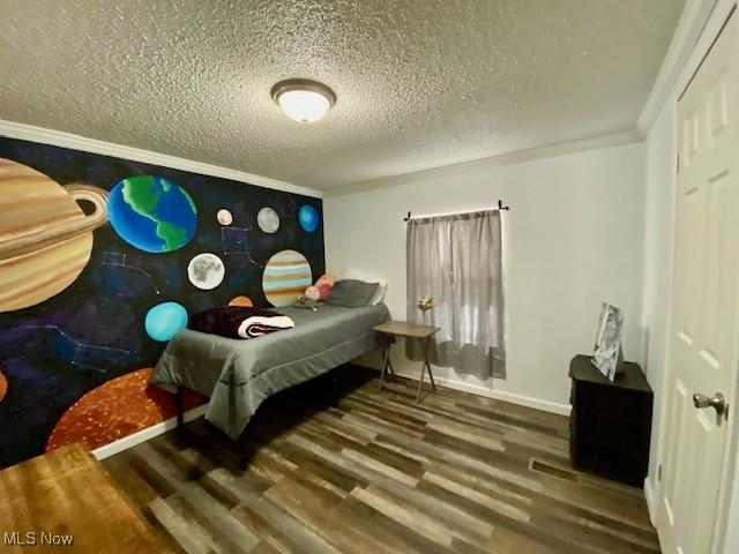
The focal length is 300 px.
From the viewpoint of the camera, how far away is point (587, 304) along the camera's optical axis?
2.45m

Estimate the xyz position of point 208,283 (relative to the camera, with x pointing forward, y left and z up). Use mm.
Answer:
(2801, 1502, -59)

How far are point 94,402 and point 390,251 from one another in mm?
2848

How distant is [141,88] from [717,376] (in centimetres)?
260

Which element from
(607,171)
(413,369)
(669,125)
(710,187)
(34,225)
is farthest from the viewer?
(413,369)

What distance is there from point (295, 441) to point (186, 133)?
237 cm

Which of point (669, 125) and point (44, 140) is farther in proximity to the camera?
point (44, 140)

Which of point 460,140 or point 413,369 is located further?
point 413,369

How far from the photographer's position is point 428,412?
106 inches

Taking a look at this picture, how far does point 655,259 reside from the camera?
71.4 inches

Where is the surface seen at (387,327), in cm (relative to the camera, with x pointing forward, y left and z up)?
(311, -19, -52)

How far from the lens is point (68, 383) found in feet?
6.70

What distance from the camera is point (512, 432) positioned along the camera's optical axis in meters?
2.37

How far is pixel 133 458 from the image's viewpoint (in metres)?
2.17

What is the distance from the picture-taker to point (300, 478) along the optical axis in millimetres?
1949

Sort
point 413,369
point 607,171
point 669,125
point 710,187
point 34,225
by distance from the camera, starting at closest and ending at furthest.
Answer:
point 710,187, point 669,125, point 34,225, point 607,171, point 413,369

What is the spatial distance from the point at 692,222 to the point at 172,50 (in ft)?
7.19

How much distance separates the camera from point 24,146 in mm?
1858

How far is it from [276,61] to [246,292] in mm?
2297

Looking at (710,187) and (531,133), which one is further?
(531,133)

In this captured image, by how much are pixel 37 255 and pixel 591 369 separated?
368 centimetres

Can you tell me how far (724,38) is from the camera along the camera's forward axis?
36.7 inches

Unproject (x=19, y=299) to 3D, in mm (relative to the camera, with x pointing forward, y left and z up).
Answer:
(1845, 2152, -138)
